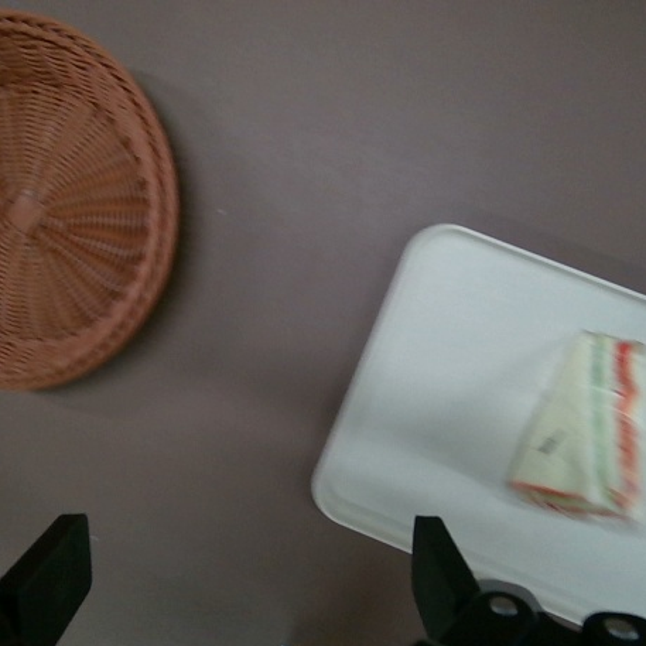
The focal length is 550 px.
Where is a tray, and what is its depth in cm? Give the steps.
Pixel: (479, 318)
Endpoints: (524, 585), (638, 294)
Span in the image = sqrt((638 - 524)^2 + (585 - 294)^2) = 313 px
True span ≈ 25.3 cm
Depth = focal length * true span / span in the image = 550 * 25.3 / 313 = 44.5 cm
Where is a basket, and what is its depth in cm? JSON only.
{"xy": [7, 177], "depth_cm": 47.2}
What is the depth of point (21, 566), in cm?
11.8
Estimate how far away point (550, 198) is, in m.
0.417
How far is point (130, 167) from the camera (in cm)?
45.2
